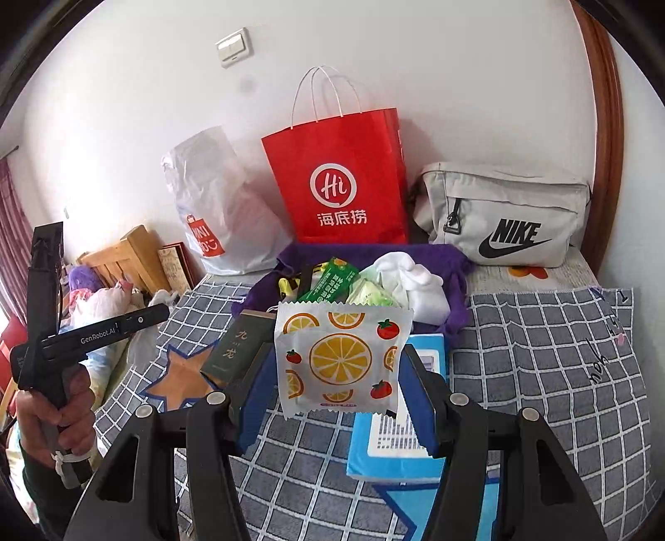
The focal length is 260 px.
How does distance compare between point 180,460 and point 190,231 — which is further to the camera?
point 190,231

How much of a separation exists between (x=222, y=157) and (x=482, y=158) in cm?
50.7

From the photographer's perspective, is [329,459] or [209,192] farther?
[209,192]

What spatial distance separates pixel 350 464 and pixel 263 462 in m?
0.12

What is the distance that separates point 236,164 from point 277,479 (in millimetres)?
511

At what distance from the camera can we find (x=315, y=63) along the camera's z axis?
376 millimetres

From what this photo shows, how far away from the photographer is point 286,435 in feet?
0.87

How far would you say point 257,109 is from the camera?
46.5 centimetres

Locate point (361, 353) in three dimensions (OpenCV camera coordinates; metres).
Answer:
(0.011, 0.033, 0.116)

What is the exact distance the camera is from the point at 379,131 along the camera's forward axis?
346 millimetres

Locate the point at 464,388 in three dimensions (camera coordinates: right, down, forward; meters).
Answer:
(0.150, 0.125, 0.259)

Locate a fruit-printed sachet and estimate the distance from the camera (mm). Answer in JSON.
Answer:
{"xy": [341, 358], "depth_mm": 116}

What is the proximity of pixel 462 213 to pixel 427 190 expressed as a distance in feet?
0.27

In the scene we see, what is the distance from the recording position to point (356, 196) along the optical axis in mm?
429

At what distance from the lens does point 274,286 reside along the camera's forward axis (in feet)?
1.53

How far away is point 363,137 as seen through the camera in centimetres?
35.9

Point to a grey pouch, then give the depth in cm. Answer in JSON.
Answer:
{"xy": [507, 212], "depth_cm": 34.3}

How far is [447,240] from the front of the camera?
417 mm

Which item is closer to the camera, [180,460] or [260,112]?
[180,460]
